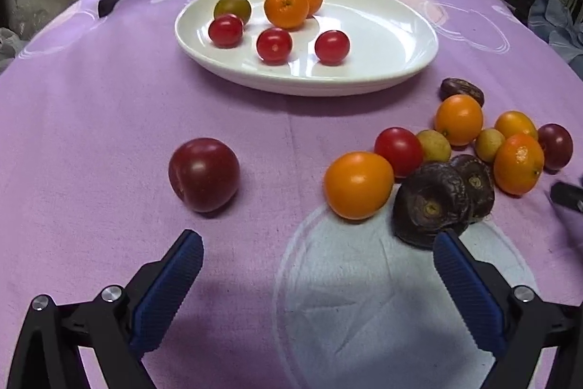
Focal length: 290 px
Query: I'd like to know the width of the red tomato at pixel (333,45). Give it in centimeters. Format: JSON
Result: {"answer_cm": 2.9}
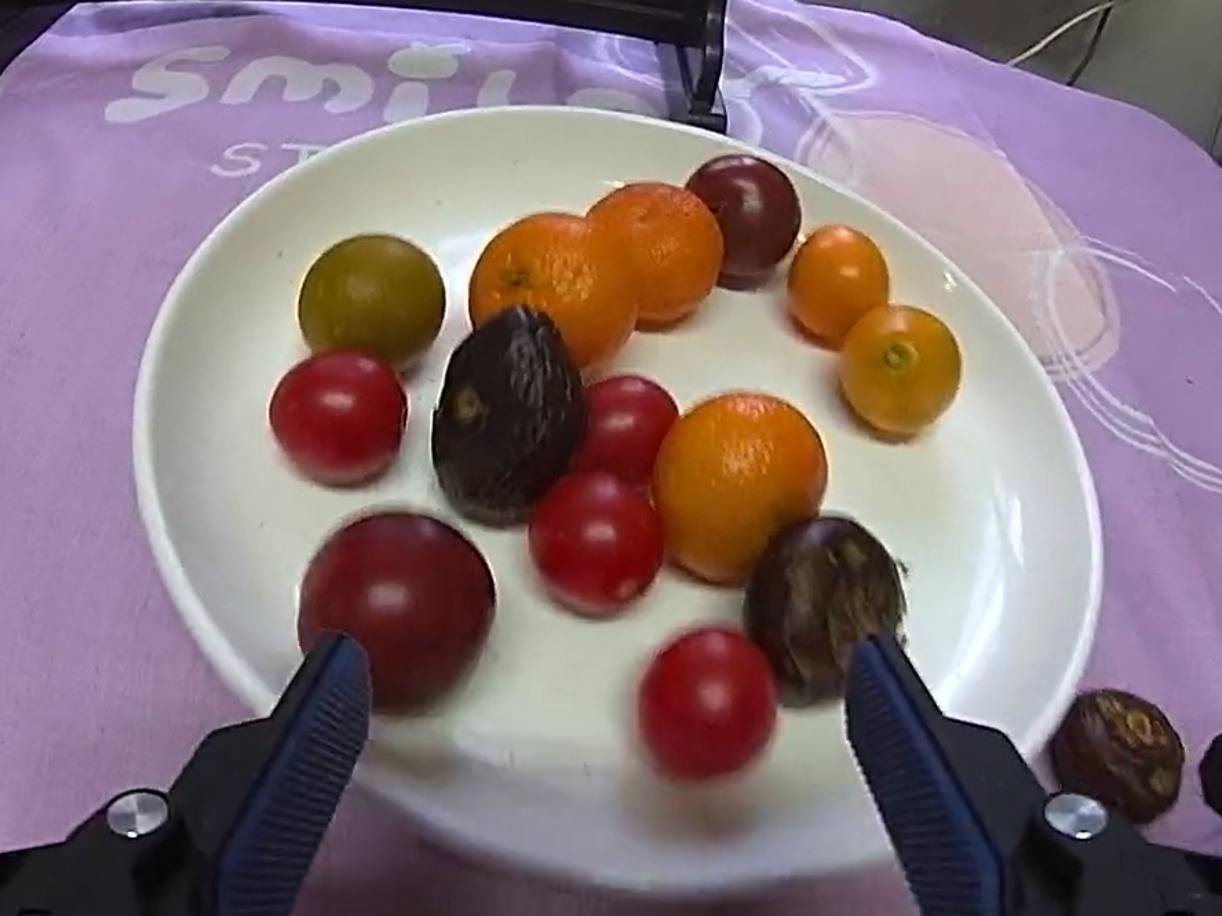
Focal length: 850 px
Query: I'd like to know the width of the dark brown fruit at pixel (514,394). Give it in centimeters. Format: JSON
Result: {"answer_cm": 3.5}
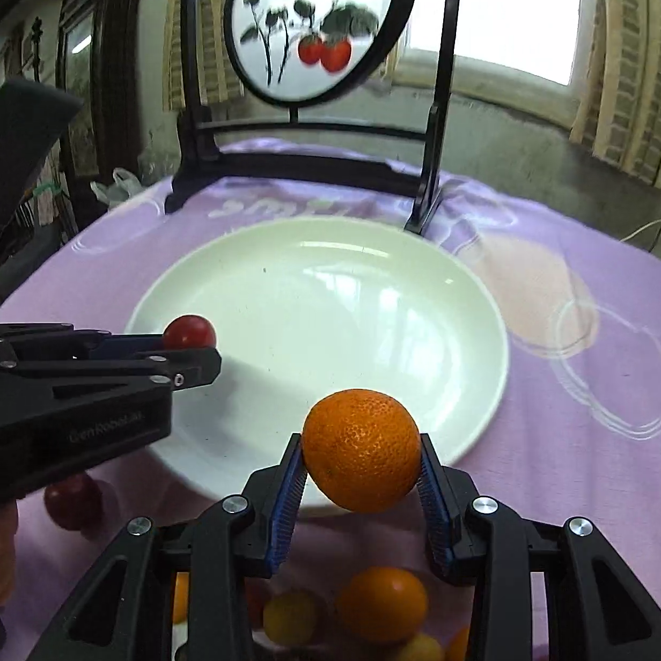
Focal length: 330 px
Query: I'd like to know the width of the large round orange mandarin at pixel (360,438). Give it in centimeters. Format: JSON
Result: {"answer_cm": 3.8}
